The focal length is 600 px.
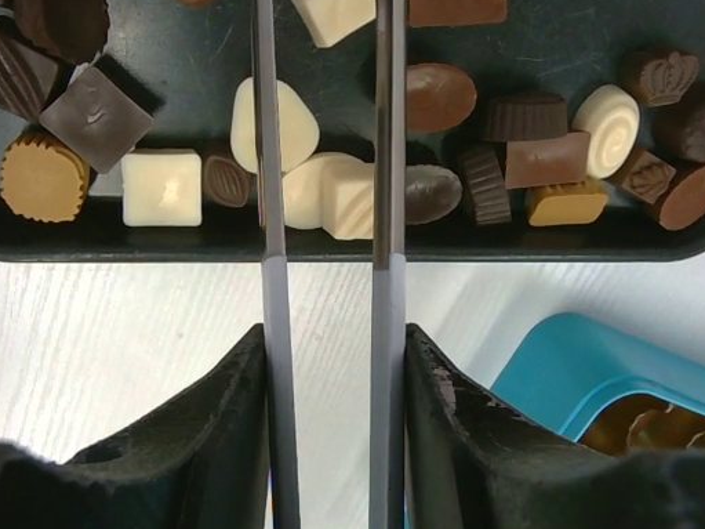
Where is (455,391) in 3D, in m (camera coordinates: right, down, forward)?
(0.017, 0.021, 0.098)

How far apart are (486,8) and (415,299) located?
0.13 metres

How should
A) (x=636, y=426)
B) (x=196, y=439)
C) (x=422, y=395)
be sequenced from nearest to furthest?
(x=196, y=439) < (x=422, y=395) < (x=636, y=426)

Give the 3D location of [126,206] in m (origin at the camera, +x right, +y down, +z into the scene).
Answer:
(-0.081, -0.021, 0.211)

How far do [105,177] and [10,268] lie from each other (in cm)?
5.5

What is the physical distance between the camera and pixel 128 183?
8.16 inches

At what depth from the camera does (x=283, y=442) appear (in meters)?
0.13

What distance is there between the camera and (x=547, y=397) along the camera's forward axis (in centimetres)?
27.4

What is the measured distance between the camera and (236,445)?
0.09m

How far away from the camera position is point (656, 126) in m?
0.26

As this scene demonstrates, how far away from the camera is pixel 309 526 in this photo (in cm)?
32.9

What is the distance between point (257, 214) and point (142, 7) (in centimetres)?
8.2

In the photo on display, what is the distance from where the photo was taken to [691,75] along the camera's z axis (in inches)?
9.37

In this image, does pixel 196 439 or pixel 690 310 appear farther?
pixel 690 310

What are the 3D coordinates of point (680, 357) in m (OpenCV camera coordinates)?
(0.179, 0.051, 0.327)

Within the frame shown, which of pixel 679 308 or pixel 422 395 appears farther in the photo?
pixel 679 308

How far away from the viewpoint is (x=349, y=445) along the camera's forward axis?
12.14 inches

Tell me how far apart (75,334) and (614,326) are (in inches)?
10.24

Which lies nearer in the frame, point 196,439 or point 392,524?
point 196,439

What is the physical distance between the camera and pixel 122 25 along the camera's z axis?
20.1 cm

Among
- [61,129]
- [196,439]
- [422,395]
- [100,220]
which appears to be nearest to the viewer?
[196,439]

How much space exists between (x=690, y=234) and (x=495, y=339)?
100 mm

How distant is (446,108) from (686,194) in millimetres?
122
